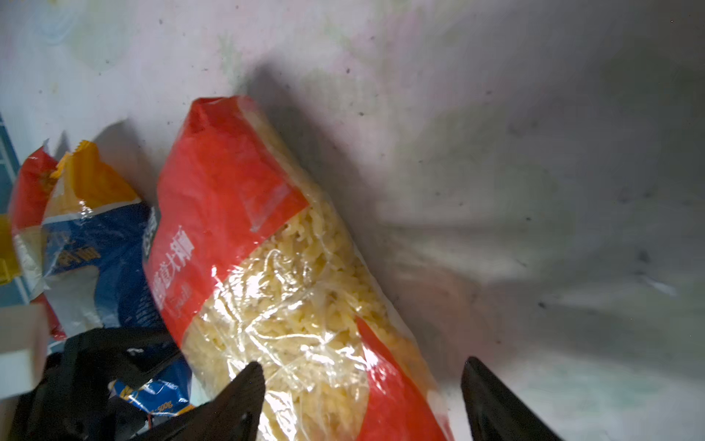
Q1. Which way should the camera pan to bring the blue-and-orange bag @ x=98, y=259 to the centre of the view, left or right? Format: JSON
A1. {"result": "left"}

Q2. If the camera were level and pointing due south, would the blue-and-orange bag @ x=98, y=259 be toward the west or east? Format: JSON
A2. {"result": "east"}

